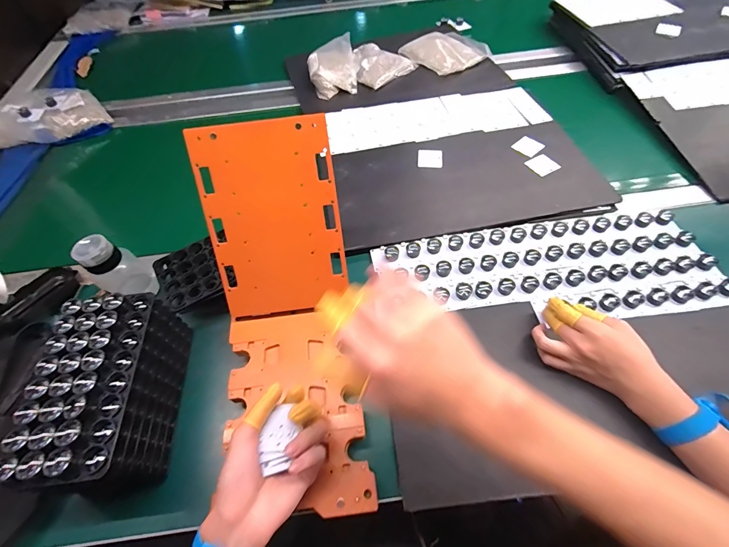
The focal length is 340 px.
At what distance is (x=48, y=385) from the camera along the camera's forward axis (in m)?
0.344

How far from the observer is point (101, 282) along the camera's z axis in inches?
20.00

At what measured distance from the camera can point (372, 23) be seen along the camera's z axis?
1.184 m

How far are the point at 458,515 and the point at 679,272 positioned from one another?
28.38 inches

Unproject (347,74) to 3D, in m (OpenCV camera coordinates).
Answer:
(-0.040, -0.464, 0.799)

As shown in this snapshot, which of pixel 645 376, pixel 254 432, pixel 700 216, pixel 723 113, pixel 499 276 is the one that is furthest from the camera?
pixel 723 113

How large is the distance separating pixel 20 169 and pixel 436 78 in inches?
36.13

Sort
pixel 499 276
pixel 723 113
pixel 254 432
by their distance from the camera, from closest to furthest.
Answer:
1. pixel 254 432
2. pixel 499 276
3. pixel 723 113

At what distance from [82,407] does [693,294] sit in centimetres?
74.2

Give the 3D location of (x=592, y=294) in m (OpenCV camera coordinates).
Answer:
(0.323, 0.030, 0.484)

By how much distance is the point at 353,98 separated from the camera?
2.595 ft

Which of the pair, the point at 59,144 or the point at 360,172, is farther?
the point at 59,144

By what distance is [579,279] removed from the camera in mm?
491

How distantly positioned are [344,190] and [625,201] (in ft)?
1.553

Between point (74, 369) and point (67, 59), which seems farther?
point (67, 59)

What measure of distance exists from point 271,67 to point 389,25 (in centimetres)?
43.2

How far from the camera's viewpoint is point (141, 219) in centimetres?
83.8

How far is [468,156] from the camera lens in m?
0.648

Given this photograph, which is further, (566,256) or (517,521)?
(517,521)

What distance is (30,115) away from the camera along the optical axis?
751 millimetres

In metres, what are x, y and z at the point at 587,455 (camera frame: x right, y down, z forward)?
(0.144, 0.118, 0.221)

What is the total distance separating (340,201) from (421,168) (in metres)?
0.170

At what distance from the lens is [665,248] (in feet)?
1.698
